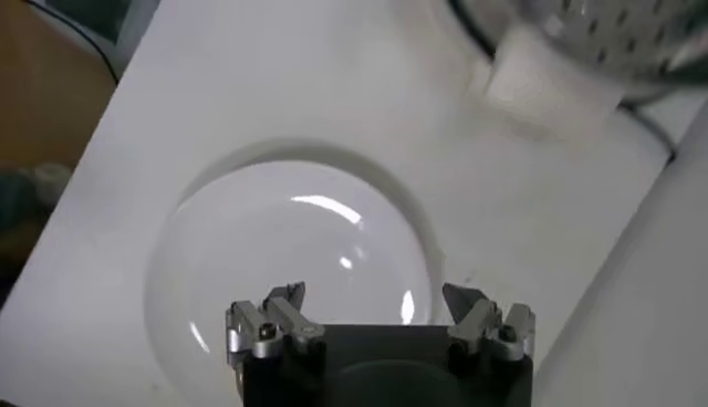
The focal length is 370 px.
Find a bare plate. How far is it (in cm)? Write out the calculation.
Location: (288, 243)
Edges: (146, 295), (409, 225)
Size in the image = √((409 − 146)² + (295 − 225)²) = 272 px
Actual size ≈ 30.7 cm
Depth = focal length × actual size ÷ size in the image = 370 × 30.7 ÷ 272 = 41.8 cm
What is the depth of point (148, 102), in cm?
38.6
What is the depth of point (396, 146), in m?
0.427
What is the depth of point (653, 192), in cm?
46.7
